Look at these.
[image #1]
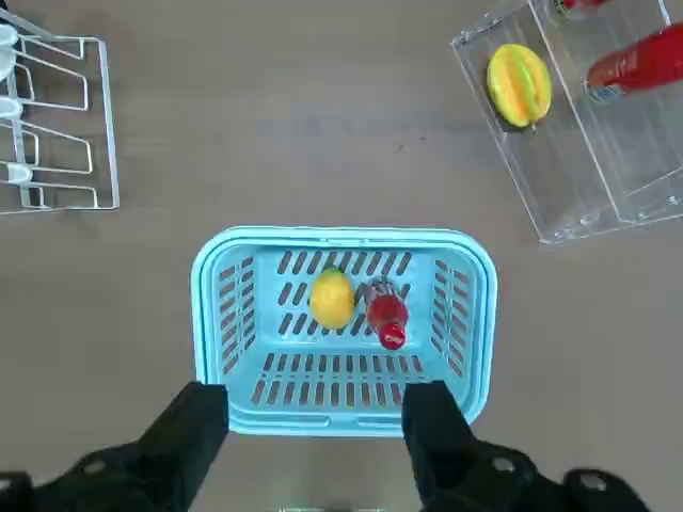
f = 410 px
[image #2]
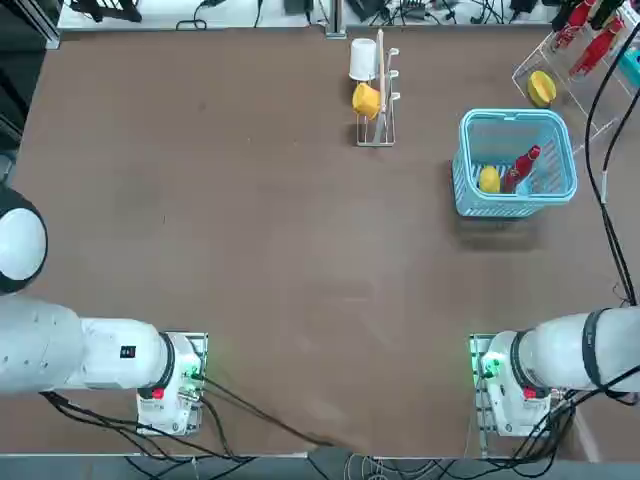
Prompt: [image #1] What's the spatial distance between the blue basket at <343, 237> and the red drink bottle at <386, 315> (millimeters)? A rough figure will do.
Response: About 105 mm.

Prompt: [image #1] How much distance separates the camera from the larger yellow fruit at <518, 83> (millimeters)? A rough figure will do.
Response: About 506 mm.

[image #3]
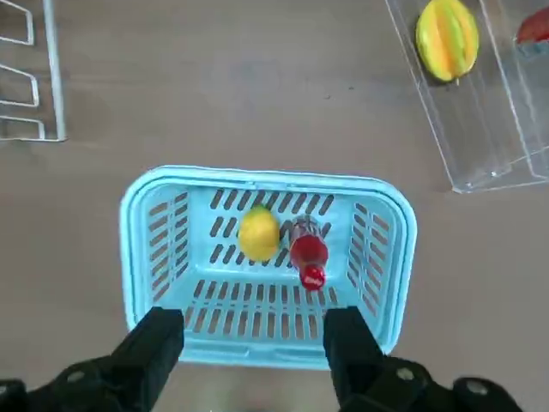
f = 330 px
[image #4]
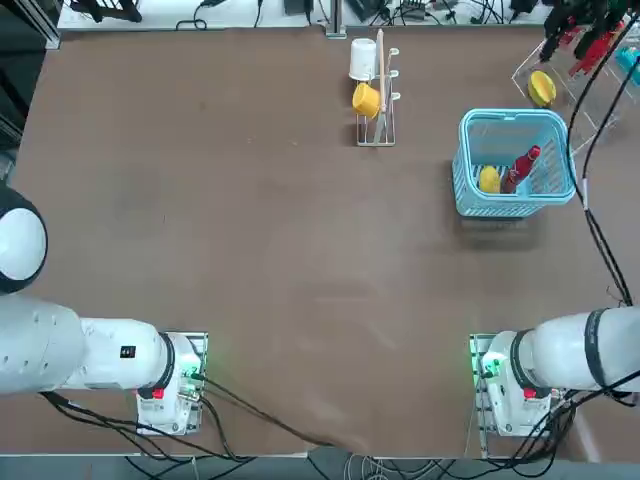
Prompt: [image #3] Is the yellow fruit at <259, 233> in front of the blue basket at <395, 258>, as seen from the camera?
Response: No.

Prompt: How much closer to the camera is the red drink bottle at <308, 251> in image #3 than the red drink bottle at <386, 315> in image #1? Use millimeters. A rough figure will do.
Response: 64 mm.

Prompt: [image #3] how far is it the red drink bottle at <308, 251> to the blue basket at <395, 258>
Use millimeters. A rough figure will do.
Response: About 100 mm.

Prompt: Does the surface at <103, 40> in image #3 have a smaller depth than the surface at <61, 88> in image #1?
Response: Yes.

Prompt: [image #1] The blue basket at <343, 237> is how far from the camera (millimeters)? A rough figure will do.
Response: About 427 mm.

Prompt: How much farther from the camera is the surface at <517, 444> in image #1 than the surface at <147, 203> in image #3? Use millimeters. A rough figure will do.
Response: 291 mm.

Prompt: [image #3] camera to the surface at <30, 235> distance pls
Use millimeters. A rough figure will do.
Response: About 550 mm.

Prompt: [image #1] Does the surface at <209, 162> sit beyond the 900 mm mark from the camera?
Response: No.

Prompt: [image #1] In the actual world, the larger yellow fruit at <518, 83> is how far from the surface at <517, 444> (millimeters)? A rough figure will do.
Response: About 544 mm.

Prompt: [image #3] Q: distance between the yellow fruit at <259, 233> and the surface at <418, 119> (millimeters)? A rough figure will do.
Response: About 295 mm.

